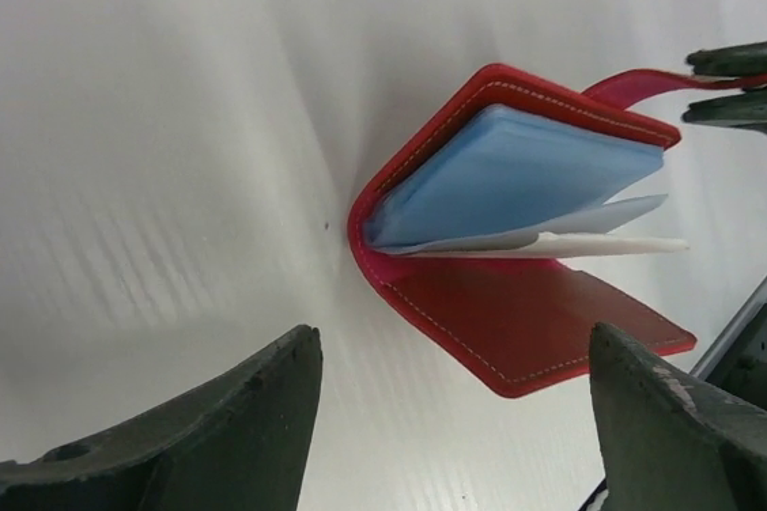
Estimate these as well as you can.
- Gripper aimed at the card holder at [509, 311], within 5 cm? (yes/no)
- Yes
